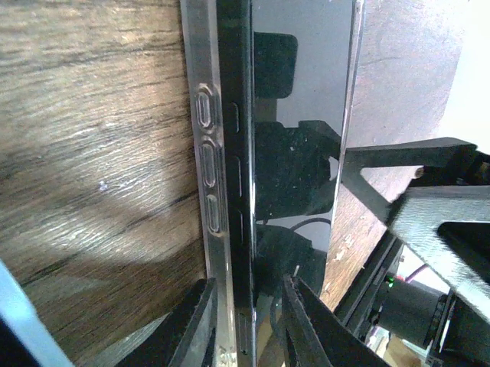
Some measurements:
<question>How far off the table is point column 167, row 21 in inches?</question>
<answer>0.0 inches</answer>
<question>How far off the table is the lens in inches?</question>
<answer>2.3 inches</answer>
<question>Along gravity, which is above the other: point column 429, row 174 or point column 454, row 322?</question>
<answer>point column 454, row 322</answer>
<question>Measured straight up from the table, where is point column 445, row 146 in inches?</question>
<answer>1.8 inches</answer>
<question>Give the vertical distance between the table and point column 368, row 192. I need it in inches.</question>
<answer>0.8 inches</answer>
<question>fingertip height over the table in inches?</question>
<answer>0.6 inches</answer>
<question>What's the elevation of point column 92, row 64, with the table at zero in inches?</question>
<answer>0.0 inches</answer>
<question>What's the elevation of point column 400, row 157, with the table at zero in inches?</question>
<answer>1.1 inches</answer>
